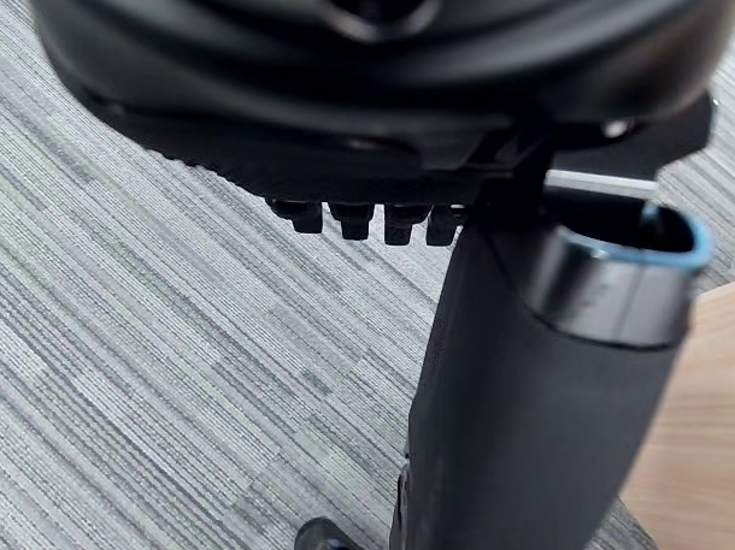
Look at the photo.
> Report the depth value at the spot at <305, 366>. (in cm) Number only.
51.0
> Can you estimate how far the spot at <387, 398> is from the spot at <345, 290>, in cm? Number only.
17.5
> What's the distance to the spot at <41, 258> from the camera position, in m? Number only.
0.498
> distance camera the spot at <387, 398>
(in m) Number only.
0.514
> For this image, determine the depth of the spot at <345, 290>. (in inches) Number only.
22.2
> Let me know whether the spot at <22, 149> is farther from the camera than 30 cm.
yep
